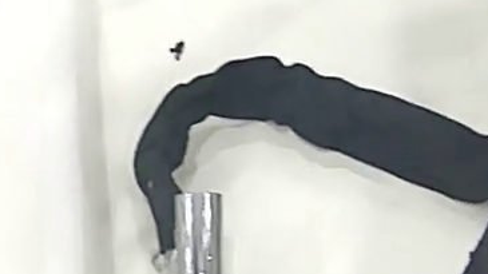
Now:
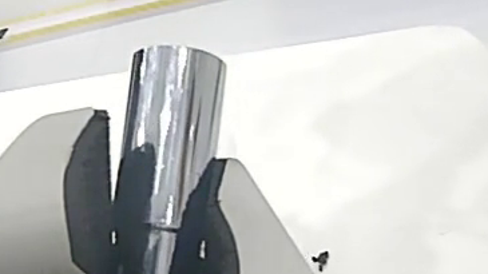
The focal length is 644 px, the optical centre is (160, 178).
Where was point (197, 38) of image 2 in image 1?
out of view
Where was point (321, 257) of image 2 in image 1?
[177, 47]
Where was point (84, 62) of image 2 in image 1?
out of view
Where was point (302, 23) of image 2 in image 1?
out of view
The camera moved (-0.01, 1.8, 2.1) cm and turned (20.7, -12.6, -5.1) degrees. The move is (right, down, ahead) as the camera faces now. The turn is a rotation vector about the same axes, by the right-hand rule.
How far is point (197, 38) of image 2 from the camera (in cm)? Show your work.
Match in image 1: out of view, so can't triangulate
Depth ≈ 249.1 cm
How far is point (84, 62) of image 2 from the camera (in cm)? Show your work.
Match in image 1: out of view, so can't triangulate
Depth ≈ 254.5 cm
